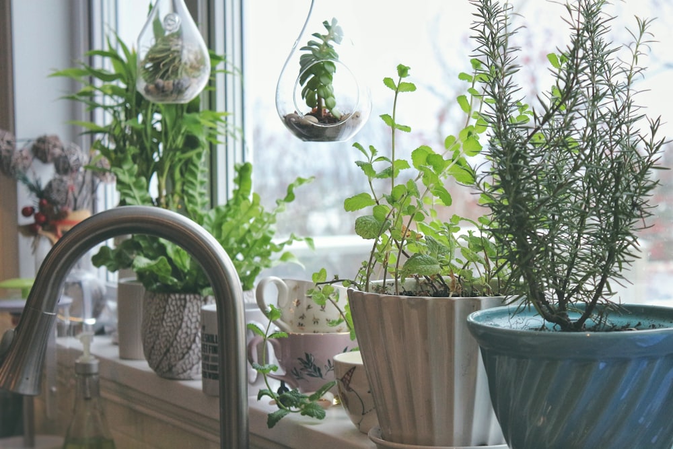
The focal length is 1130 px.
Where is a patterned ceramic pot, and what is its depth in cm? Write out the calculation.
Pixel: (173, 333)
Endpoints: (170, 293), (176, 378)
Size in the image = √((176 - 170)² + (378 - 293)²) = 85 px
Actual size ≈ 11.4 cm
Depth = focal length · actual size / size in the image = 1130 · 11.4 / 85 = 151.6 cm
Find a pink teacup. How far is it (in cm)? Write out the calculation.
Pixel: (305, 357)
Endpoints: (250, 361), (357, 345)
Size in the image = √((357 - 250)² + (361 - 345)²) = 108 px
Actual size ≈ 12.6 cm
Depth = focal length · actual size / size in the image = 1130 · 12.6 / 108 = 131.8 cm
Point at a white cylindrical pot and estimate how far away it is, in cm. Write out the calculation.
Pixel: (130, 318)
Endpoints: (129, 277), (130, 359)
Size in the image = √((130 - 129)² + (359 - 277)²) = 82 px
Actual size ≈ 12.3 cm
Depth = focal length · actual size / size in the image = 1130 · 12.3 / 82 = 169.5 cm
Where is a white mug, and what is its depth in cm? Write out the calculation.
Pixel: (300, 306)
Endpoints: (256, 289), (347, 328)
Size in the image = √((347 - 256)² + (328 - 289)²) = 99 px
Actual size ≈ 11.9 cm
Depth = focal length · actual size / size in the image = 1130 · 11.9 / 99 = 135.8 cm
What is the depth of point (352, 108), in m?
1.158
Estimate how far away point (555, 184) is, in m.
0.970
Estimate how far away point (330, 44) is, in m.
1.156
